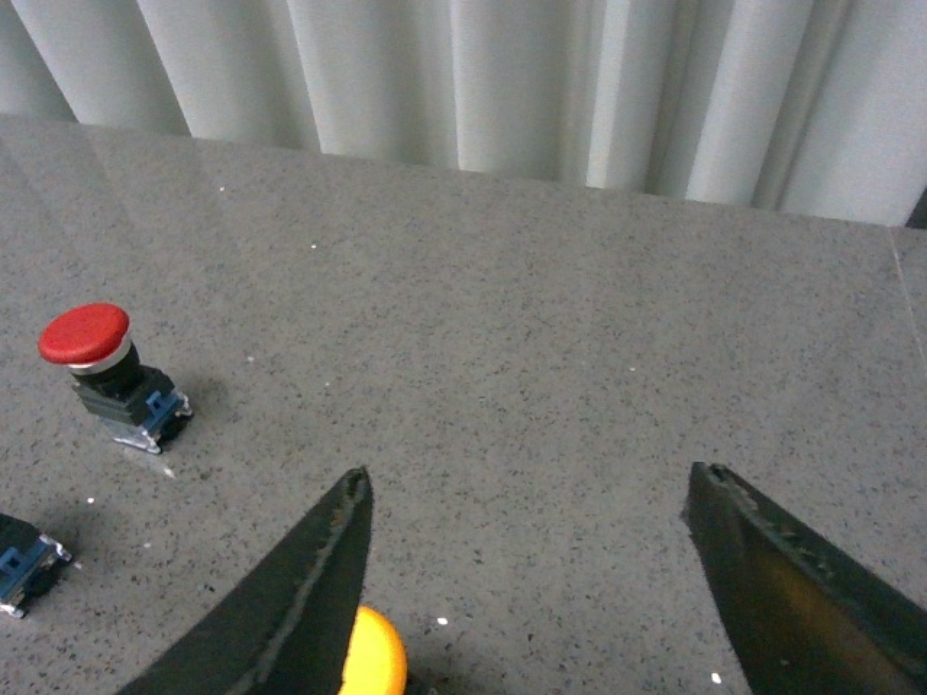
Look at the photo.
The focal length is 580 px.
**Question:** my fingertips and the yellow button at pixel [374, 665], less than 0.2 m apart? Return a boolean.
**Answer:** true

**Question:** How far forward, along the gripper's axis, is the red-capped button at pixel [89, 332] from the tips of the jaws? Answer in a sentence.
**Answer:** I'd say 0.158 m.

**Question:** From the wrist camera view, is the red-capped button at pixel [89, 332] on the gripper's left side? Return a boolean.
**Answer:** true

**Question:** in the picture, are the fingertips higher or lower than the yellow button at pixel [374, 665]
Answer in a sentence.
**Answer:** In the picture, the fingertips appear higher than the yellow button at pixel [374, 665].

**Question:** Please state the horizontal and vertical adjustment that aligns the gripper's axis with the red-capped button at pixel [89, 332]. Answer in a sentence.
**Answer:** It's 0.182 m to the left and 0.054 m down.

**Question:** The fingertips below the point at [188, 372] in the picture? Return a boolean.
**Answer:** True.

